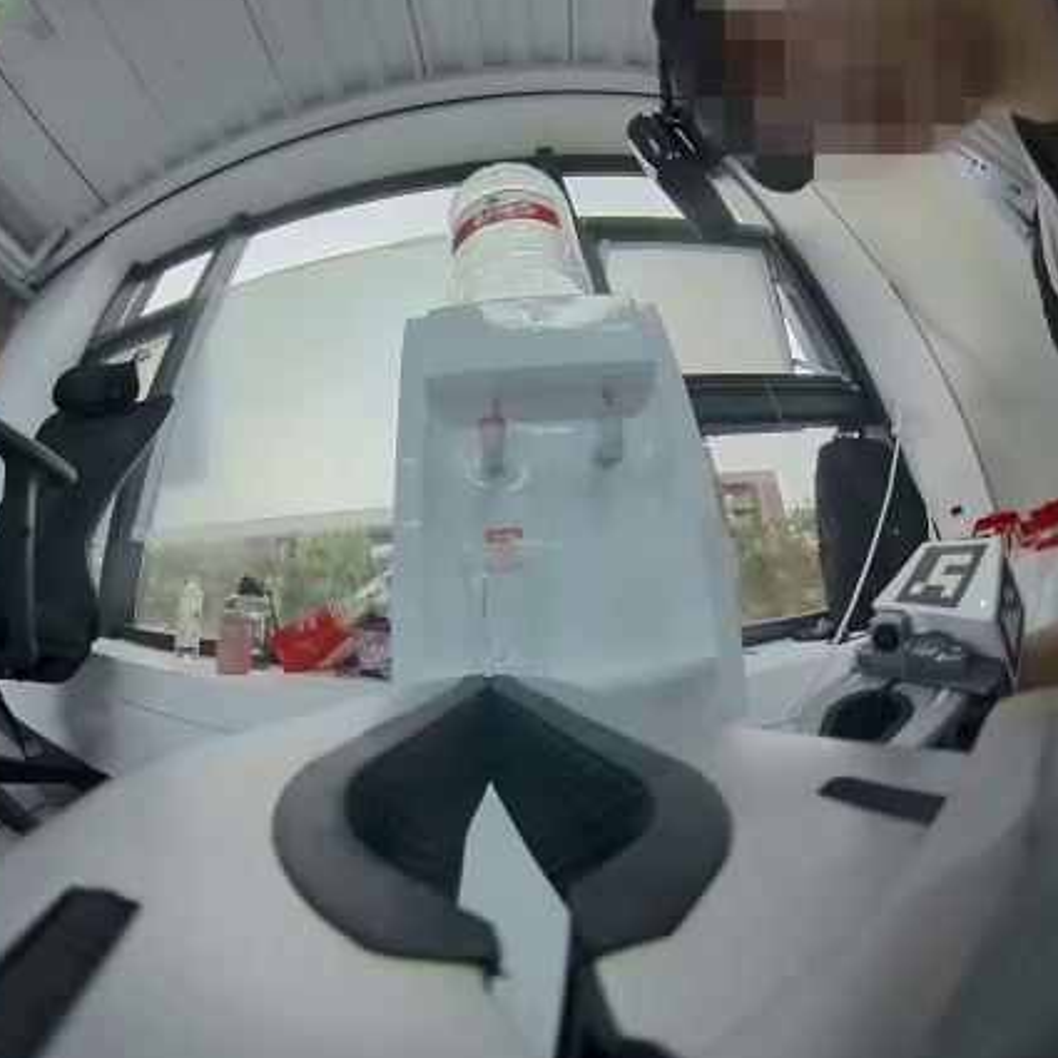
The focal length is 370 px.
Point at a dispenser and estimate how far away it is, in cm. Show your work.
Pixel: (558, 531)
Edge pixels: (394, 511), (718, 511)
Size in the image = 718 − 394 = 324 px
Real size ≈ 29.6 cm
Depth = focal length × real size / size in the image = 370 × 29.6 / 324 = 33.8 cm
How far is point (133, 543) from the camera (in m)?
1.055
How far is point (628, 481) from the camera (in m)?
0.351
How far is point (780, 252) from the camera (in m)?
1.115
